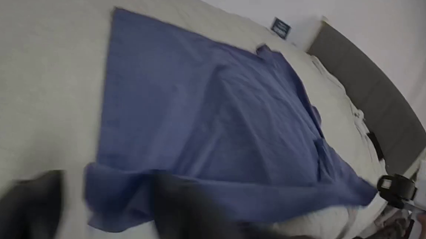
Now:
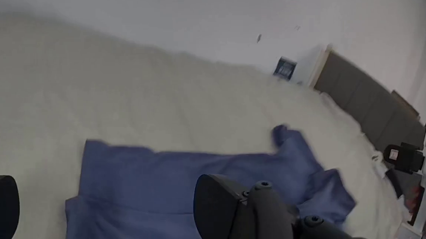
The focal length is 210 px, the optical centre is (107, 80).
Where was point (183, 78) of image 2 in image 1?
[185, 4]
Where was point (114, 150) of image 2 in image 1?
[132, 16]
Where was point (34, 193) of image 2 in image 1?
[79, 24]
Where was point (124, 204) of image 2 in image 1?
[140, 38]
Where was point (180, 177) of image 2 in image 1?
[179, 38]
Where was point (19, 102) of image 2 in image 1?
out of view
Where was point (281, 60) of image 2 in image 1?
[277, 19]
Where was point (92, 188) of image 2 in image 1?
[119, 27]
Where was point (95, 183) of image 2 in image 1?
[121, 26]
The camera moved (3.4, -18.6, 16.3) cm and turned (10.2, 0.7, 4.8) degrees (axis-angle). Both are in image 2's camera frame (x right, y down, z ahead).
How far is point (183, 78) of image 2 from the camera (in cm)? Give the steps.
Same point in image 1: (185, 4)
Lens distortion: too large to triangulate
Depth by eye ~ 67.7 cm
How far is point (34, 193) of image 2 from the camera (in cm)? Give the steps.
Same point in image 1: (79, 24)
Lens distortion: too large to triangulate
Depth by eye ~ 24.8 cm
